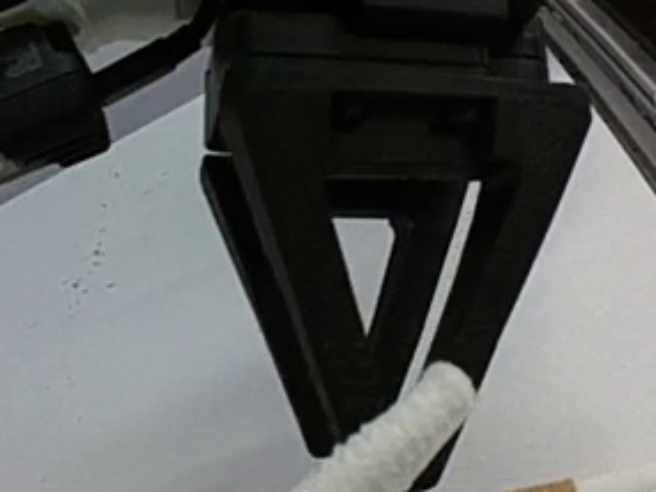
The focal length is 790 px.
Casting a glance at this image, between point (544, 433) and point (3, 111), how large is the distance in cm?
19.1

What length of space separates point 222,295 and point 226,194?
8.05 inches

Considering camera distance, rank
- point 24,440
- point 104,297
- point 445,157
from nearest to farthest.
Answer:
1. point 445,157
2. point 24,440
3. point 104,297

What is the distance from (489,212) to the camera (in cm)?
14.1

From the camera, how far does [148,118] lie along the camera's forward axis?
1.928ft

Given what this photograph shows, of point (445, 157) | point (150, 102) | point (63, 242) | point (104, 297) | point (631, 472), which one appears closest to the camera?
point (445, 157)

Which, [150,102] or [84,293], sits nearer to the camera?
[84,293]

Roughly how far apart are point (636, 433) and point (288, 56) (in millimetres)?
172

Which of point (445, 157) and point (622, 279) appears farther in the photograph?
point (622, 279)

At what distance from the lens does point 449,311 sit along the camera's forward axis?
0.14 m

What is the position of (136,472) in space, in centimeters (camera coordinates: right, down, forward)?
(-7.8, 9.8, 31.9)

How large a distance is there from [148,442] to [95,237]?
18.9 centimetres

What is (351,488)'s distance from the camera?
81mm

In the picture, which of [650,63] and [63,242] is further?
[63,242]

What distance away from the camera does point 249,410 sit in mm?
317

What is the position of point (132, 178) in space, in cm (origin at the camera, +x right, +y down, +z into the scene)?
(-13.0, -4.5, 51.1)

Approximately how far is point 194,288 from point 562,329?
195mm

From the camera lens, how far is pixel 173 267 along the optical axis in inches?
16.33

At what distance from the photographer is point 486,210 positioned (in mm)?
142

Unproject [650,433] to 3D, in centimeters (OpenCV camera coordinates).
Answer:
(10.0, 5.9, 22.7)

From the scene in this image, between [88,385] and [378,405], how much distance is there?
27.4cm

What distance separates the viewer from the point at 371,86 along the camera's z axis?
0.13 metres

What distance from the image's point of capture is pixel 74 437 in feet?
1.16
